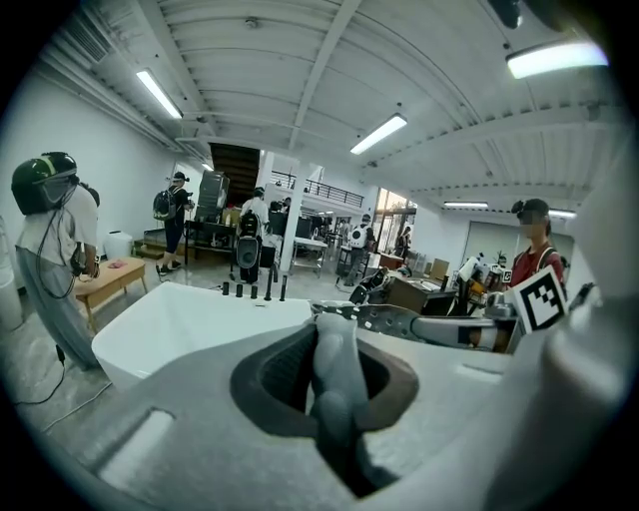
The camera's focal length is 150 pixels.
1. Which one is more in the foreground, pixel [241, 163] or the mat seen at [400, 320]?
mat seen at [400, 320]
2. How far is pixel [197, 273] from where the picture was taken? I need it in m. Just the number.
2.2
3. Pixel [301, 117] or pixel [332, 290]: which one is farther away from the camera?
pixel [332, 290]
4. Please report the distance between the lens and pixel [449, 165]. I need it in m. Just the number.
2.2
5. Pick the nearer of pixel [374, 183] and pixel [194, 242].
pixel [194, 242]
